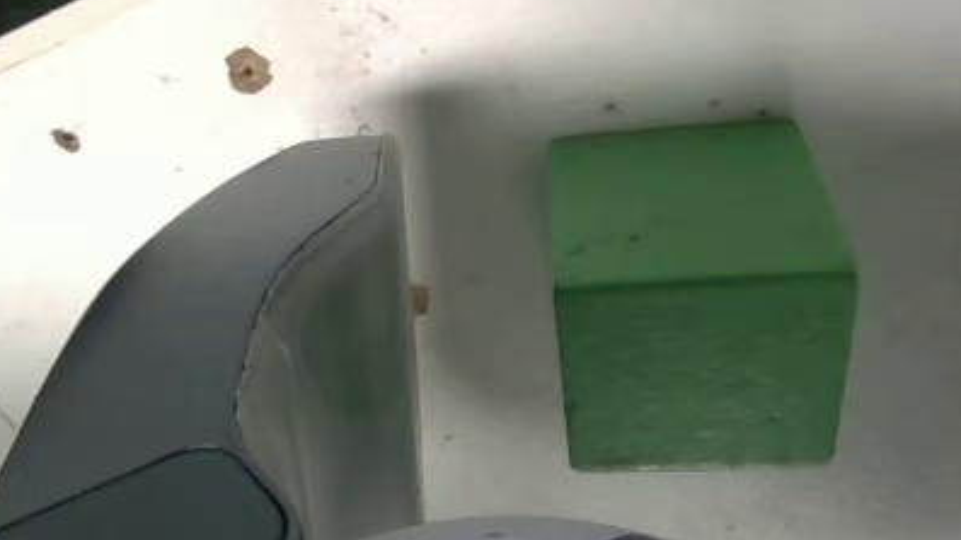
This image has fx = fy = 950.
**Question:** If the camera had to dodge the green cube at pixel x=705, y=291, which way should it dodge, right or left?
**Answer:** Left

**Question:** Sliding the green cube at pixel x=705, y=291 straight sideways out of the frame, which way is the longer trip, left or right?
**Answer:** Left

